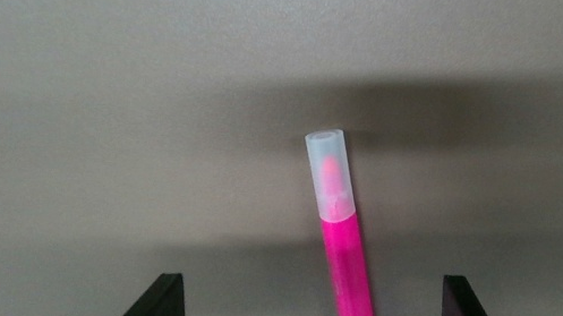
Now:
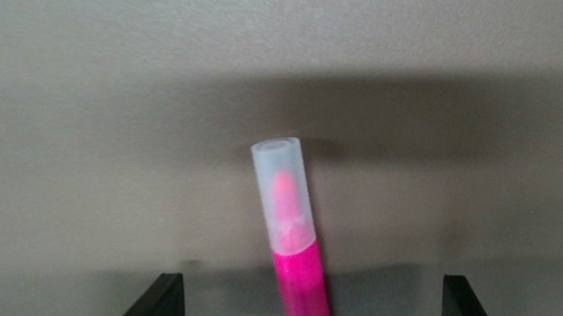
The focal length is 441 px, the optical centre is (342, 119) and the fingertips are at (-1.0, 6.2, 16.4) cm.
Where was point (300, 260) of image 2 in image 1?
[343, 227]
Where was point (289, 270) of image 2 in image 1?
[334, 234]
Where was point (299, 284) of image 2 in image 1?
[342, 245]
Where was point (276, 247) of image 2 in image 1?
[324, 216]
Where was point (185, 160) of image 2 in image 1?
[251, 147]
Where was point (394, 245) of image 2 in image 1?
[418, 217]
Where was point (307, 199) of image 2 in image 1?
[349, 179]
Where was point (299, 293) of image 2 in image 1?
[342, 253]
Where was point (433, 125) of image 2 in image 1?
[449, 121]
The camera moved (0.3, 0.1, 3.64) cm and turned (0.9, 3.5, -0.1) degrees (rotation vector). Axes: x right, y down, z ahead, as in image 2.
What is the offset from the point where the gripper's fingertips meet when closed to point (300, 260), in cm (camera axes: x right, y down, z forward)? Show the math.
In image 1: (343, 227)
Lens distortion: small
Corrected for the turn = (343, 227) rotated by (-0.9, -3.5, 0.1) degrees = (316, 235)
Disparity in y = 235 − 260 = -25 px
Pixels from centre = 235 − 119 = 116 px
Depth = (focal length × move down − pixels from centre × move ahead) / disparity = (441 × 0.1 − 116 × 3.64) / (-25) = (44.1 − 422.24) / (-25) = -378.14 / (-25) = 15.1 cm
Right of the camera = (x − centre x) × depth / focal length = (300 − 342) × 15.1 / 441 = -1.4 cm
Down from the camera = (y − centre y) × depth / focal length = (260 − 119) × 15.1 / 441 = 4.8 cm
Offset = (right, down, depth) − fingertips = (-1.4, 4.8, 15.1) − (-1.0, 6.2, 16.4) = (-0.4, -1.4, -1.3) cm
Is that point where the fingertips would close? maybe
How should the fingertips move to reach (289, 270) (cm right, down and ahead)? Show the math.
In image 1: (334, 234)
Lens distortion: small
Corrected for the turn = (334, 234) rotated by (-0.9, -3.5, 0.1) degrees = (307, 242)
Disparity in y = 242 − 270 = -28 px
Pixels from centre = 242 − 119 = 123 px
Depth = (focal length × move down − pixels from centre × move ahead) / disparity = (441 × 0.1 − 123 × 3.64) / (-28) = (44.1 − 447.72) / (-28) = -403.62 / (-28) = 14.4 cm
Right of the camera = (x − centre x) × depth / focal length = (289 − 342) × 14.4 / 441 = -1.7 cm
Down from the camera = (y − centre y) × depth / focal length = (270 − 119) × 14.4 / 441 = 4.9 cm
Offset = (right, down, depth) − fingertips = (-1.7, 4.9, 14.4) − (-1.0, 6.2, 16.4) = (-0.7, -1.3, -2.0) cm
Is that point where the fingertips would close? maybe
